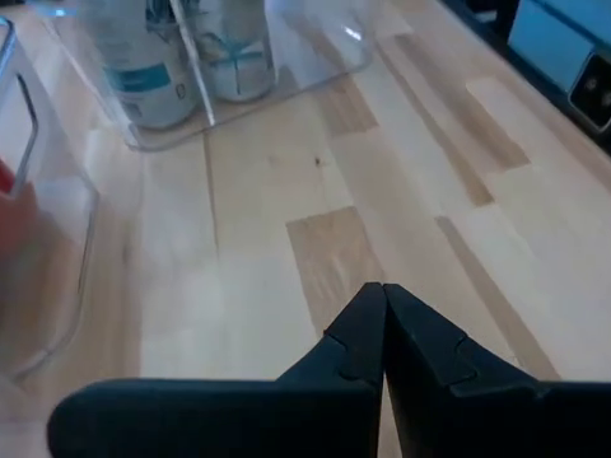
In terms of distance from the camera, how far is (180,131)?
13.16 inches

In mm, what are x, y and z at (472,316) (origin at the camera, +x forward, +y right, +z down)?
(208, 88, 46)

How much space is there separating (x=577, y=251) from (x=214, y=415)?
254mm

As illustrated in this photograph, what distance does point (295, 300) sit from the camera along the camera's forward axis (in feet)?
0.74

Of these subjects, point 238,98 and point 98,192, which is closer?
point 98,192

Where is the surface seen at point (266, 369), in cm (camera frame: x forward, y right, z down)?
(20.2, -1.8, 6.8)

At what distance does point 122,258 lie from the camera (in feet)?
0.84

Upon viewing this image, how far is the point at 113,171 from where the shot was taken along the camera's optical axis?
12.23 inches

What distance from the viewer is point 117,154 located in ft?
1.06

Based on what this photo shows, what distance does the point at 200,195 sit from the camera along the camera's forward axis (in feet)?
0.94

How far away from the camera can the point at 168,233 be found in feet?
0.87

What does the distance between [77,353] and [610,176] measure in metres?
0.34

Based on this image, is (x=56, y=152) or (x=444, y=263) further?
(x=56, y=152)

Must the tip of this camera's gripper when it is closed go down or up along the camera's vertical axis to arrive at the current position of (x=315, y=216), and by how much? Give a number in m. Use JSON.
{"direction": "up", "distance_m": 0.028}

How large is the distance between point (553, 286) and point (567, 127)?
0.501 feet

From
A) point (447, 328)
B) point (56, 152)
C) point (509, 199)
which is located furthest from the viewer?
point (56, 152)

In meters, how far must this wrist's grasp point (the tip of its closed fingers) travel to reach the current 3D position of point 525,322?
0.14

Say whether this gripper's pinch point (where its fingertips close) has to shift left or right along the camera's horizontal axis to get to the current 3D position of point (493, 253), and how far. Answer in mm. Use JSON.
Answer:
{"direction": "right", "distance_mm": 90}

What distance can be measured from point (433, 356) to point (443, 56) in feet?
1.25

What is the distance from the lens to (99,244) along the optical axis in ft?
0.87

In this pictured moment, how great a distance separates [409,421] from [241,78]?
1.026ft

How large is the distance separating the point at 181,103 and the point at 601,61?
306 mm

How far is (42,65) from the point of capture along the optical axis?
0.42 metres

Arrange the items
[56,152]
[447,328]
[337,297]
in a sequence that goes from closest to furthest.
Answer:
[447,328] → [337,297] → [56,152]

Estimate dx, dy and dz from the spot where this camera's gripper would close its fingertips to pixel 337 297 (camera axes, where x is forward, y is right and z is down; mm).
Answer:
(116, -3, 17)

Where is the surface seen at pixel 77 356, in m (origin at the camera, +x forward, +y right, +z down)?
(0.218, -0.114, 0.065)

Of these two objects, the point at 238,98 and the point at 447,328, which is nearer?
the point at 447,328
